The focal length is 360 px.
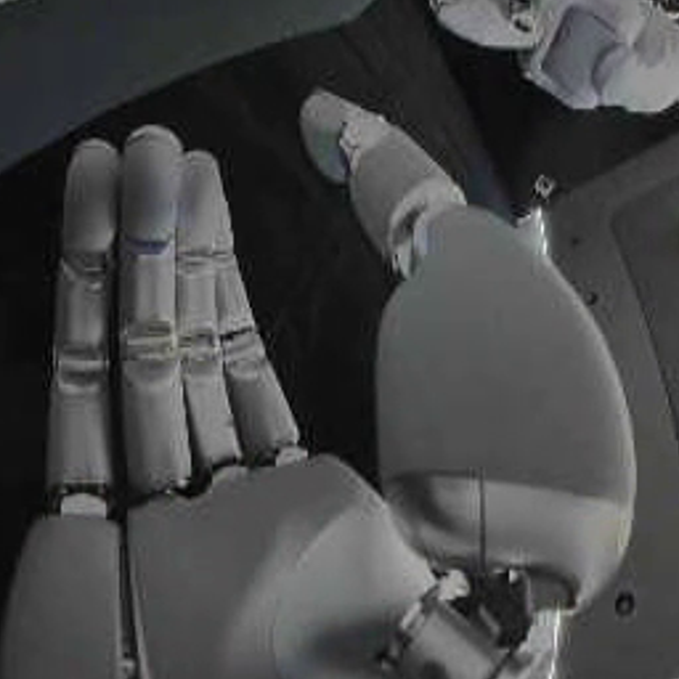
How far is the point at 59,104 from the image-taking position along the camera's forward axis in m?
0.178

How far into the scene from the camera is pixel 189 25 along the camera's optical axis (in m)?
0.232

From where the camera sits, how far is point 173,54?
0.252 m

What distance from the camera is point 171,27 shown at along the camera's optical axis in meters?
0.214

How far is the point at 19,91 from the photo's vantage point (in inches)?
5.28

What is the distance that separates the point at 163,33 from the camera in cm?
21.2

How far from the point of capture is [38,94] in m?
0.150

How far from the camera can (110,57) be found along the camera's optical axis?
0.603 ft

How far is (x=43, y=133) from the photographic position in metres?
0.187

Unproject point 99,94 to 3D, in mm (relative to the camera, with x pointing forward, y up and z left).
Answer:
(209, 147, 189)
